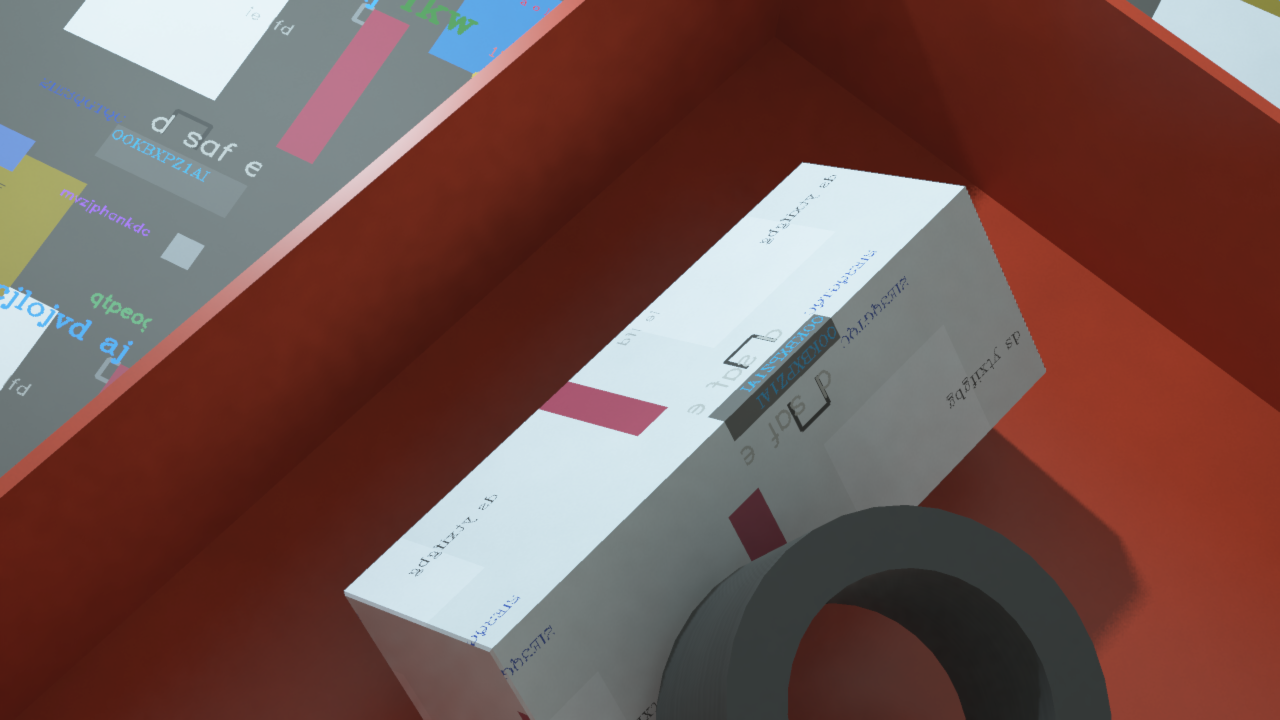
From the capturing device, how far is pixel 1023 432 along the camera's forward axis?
86.8 centimetres

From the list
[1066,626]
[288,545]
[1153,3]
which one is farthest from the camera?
[1153,3]

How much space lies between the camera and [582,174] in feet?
2.880

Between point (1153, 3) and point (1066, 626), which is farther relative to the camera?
point (1153, 3)

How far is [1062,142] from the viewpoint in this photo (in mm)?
866

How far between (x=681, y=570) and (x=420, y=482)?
0.400 feet

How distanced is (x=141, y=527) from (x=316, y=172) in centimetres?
16.3

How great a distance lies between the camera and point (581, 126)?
2.794 feet

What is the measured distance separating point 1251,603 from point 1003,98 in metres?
0.171

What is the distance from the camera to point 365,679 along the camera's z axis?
810 mm

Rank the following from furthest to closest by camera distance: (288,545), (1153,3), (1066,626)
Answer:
(1153,3) → (288,545) → (1066,626)

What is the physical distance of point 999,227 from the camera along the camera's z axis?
90.6cm

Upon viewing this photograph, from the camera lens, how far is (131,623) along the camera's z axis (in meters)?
0.813

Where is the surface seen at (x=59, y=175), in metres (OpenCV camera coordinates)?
(-0.183, -0.058, 0.892)

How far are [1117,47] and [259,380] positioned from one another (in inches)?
10.40

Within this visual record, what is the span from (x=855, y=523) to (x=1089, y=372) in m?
0.181

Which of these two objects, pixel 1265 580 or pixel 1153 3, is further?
pixel 1153 3

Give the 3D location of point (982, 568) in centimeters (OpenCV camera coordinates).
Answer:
(8.9, 5.4, 73.5)

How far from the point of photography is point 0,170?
2.925ft

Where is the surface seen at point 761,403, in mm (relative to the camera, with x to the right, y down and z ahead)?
(33, 12, 760)

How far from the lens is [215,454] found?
790mm

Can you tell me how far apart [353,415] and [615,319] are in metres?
0.088

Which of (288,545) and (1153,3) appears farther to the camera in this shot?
(1153,3)
